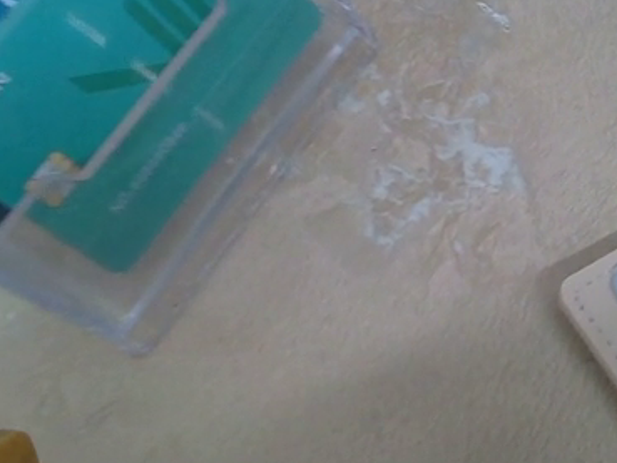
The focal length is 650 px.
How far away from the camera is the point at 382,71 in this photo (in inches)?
6.89

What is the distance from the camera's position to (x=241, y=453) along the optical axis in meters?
0.154

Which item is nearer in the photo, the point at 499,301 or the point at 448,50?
the point at 499,301

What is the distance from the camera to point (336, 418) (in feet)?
0.494

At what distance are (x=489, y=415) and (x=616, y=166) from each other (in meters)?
0.067

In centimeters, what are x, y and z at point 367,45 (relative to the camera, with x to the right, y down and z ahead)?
(1.6, -5.1, 17.7)

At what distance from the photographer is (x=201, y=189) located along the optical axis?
17.0 cm

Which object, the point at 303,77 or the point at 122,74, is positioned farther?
the point at 303,77

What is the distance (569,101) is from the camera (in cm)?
16.0

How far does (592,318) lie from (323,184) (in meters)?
0.073

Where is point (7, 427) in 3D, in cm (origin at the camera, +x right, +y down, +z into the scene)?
(-7.6, 4.9, 17.0)

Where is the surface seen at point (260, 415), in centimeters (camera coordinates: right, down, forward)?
(-1.1, 4.3, 15.5)

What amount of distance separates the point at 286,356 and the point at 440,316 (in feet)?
0.124

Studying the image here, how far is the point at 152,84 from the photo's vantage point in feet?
0.488

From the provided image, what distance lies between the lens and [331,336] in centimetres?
15.7

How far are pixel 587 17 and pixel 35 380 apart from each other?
0.563 feet

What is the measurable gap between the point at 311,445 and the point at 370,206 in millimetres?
59

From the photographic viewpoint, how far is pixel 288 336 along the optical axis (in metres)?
0.159

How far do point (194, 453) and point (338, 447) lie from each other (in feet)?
0.113

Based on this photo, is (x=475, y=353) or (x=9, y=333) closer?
(x=475, y=353)

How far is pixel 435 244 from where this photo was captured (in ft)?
0.515
